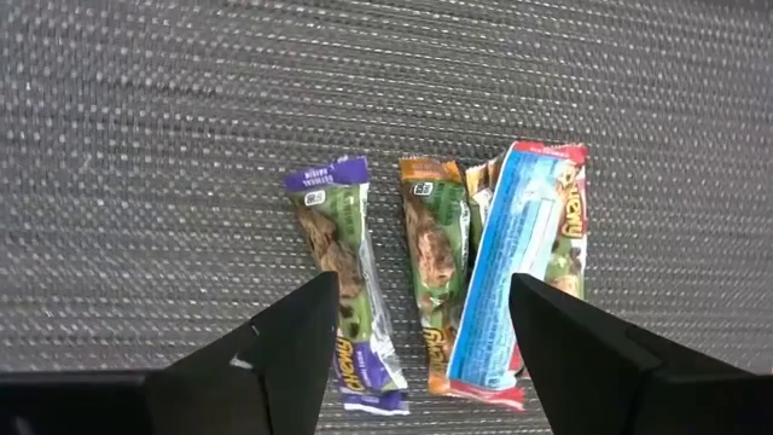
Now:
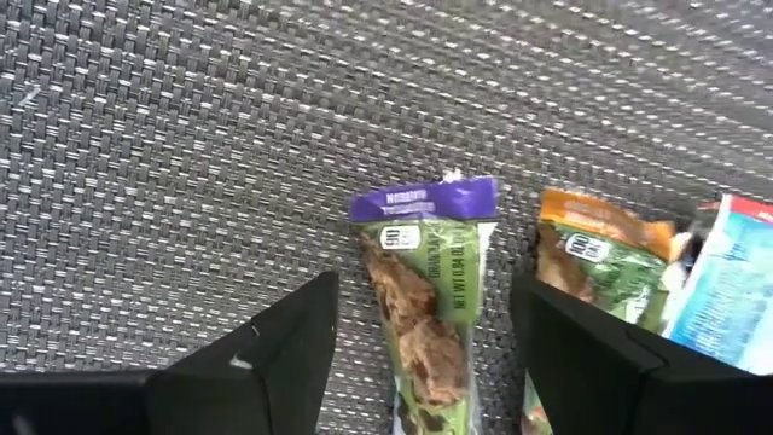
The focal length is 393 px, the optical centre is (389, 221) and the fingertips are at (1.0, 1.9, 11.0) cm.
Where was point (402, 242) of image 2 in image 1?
[316, 200]
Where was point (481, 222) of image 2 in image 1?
[361, 183]
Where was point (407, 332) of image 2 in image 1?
[324, 255]
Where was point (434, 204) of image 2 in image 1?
[332, 176]
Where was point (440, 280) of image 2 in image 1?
[338, 219]
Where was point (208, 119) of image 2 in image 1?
[185, 156]
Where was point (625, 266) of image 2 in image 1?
[442, 193]
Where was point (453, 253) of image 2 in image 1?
[344, 202]
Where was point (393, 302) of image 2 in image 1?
[314, 237]
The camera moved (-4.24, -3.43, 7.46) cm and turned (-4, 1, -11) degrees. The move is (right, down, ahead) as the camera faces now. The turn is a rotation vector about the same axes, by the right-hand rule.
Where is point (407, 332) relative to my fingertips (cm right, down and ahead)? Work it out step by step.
Match in image 1: (324, 255)
Lens distortion: small
Corrected for the turn = (324, 255) rotated by (4, -1, 11) degrees = (314, 214)
Disparity in y = 214 - 332 = -118 px
Pixels from centre = 214 - 221 = -7 px
Depth = (focal length × move down - pixels from centre × move ahead) / disparity = (393 × (-3.43) - (-7) × 7.46) / (-118) = (-1347.99 - (-52.22)) / (-118) = -1295.77 / (-118) = 11.0 cm
Right of the camera = (x - centre x) × depth / focal length = (407 - 389) × 11.0 / 393 = 0.5 cm
Down from the camera = (y - centre y) × depth / focal length = (332 - 221) × 11.0 / 393 = 3.1 cm
Offset = (right, down, depth) - fingertips = (0.5, 3.1, 11.0) - (1.0, 1.9, 11.0) = (-0.5, 1.2, 0.0) cm
Is that point where the fingertips would close? maybe
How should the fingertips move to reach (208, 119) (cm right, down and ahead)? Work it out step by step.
Match in image 1: (185, 156)
Lens distortion: small
Corrected for the turn = (185, 156) rotated by (4, -1, 11) degrees = (192, 87)
Disparity in y = 87 - 119 = -32 px
Pixels from centre = 87 - 221 = -134 px
Depth = (focal length × move down - pixels from centre × move ahead) / disparity = (393 × (-3.43) - (-134) × 7.46) / (-32) = (-1347.99 - (-999.64)) / (-32) = -348.35 / (-32) = 10.9 cm
Right of the camera = (x - centre x) × depth / focal length = (208 - 389) × 10.9 / 393 = -5.0 cm
Down from the camera = (y - centre y) × depth / focal length = (119 - 221) × 10.9 / 393 = -2.8 cm
Offset = (right, down, depth) - fingertips = (-5.0, -2.8, 10.9) - (1.0, 1.9, 11.0) = (-6.0, -4.7, -0.1) cm
Is that point where the fingertips would close? no
